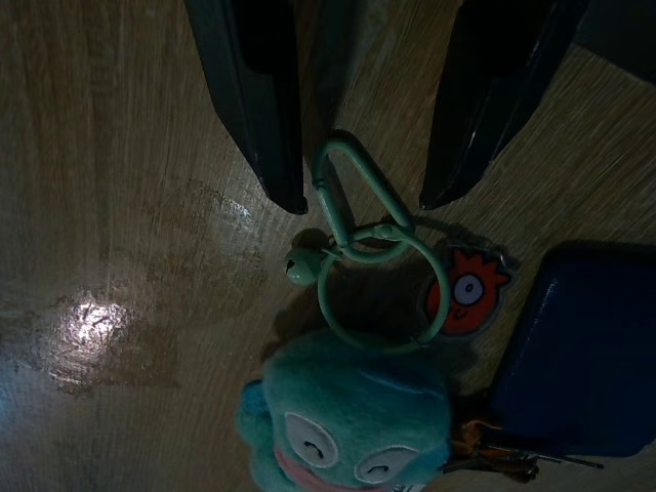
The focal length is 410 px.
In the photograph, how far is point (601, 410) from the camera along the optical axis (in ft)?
0.516

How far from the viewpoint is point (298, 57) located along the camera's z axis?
0.320ft

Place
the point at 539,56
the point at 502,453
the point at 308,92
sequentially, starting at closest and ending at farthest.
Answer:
the point at 539,56 < the point at 308,92 < the point at 502,453

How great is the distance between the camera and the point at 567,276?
0.405 feet

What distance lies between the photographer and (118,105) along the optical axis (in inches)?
4.23

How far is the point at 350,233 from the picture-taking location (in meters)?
0.125

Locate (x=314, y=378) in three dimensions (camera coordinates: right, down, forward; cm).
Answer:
(-0.4, 3.8, 12.2)

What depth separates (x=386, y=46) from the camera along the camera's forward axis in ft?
0.310

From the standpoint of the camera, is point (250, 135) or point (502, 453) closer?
point (250, 135)

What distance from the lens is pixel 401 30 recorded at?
0.092 m

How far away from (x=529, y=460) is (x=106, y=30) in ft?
0.706

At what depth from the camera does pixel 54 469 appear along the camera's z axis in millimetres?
261

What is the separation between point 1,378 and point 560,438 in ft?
0.859

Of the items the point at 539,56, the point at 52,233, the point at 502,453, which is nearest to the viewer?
the point at 539,56

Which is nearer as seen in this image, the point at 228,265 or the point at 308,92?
the point at 308,92

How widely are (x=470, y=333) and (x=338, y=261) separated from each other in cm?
5.0

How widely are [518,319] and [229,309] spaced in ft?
0.343

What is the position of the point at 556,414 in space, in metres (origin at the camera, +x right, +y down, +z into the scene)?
(0.091, 0.065, 0.161)

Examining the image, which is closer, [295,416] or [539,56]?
[539,56]

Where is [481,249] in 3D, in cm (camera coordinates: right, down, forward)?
(4.7, -0.1, 12.5)

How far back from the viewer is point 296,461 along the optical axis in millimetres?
136

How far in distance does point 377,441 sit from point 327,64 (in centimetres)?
10.6
